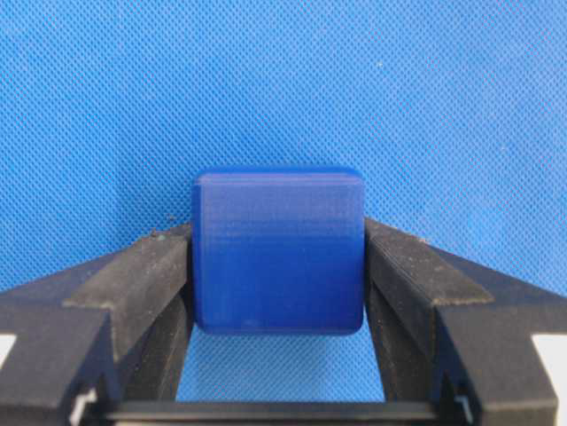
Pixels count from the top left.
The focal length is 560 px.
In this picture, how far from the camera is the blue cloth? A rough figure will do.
17 centimeters

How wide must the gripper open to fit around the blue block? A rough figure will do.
4 centimeters

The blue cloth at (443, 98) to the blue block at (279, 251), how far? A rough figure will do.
7 centimeters

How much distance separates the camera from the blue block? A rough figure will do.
14 centimeters

